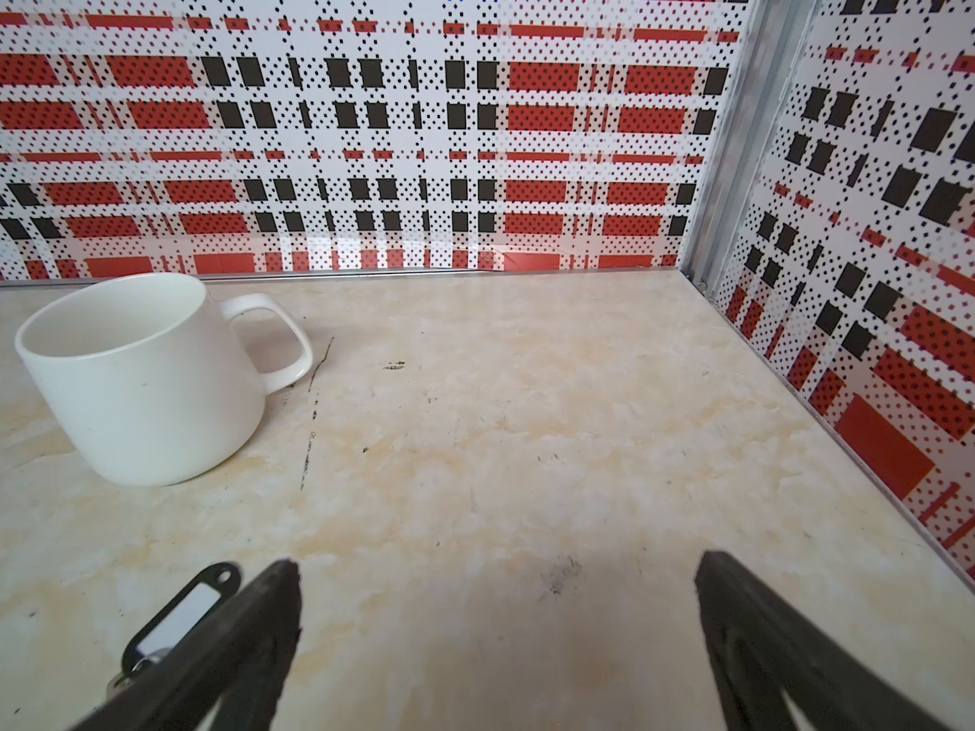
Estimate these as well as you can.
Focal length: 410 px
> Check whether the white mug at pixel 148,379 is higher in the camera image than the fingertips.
yes
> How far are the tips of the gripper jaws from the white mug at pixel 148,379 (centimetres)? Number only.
20.5
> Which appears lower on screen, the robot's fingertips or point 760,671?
point 760,671
